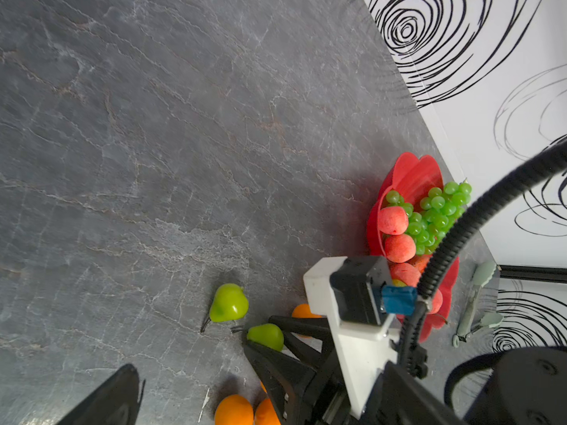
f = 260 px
Prompt: is the red scalloped fruit bowl at column 416, row 174 on the gripper's right side
Response: yes

Prompt: Say the depth of the red scalloped fruit bowl at column 416, row 174. (Unit: inches)
Response: 16.5 inches

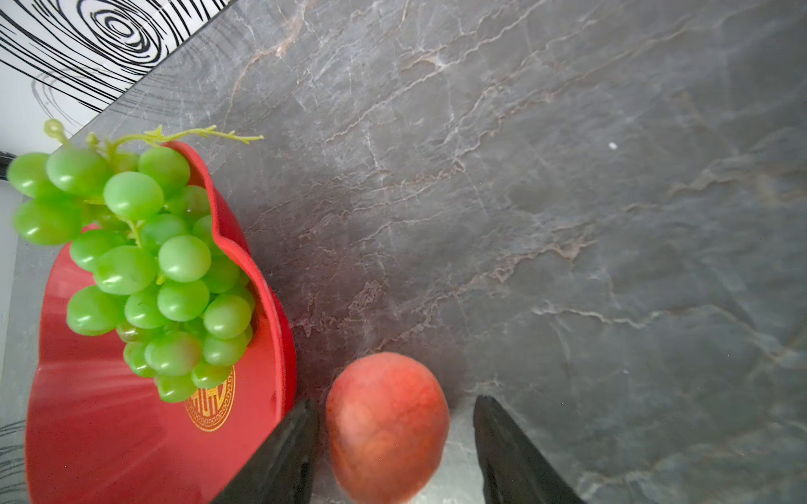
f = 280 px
Prompt: is the red fruit bowl at column 119, row 447 on the gripper's right side
Response: no

Prompt: Say the depth of the gold emblem at column 208, row 406. (Unit: inches)
Response: 7.2 inches

